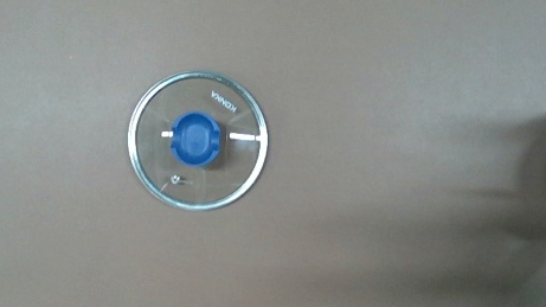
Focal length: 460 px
Query: How wide is the blue knob @ 196,132 from the gripper's point of view?
1. 2 inches 2. 1 inch
Result: 1
